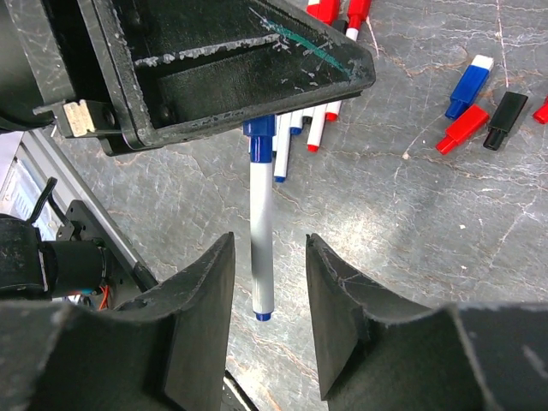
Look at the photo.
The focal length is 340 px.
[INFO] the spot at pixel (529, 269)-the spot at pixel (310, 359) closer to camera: The spot at pixel (529, 269).
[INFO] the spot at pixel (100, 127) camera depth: 95 mm.
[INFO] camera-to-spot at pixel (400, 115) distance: 241 mm.
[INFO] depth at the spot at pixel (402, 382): 49 mm.
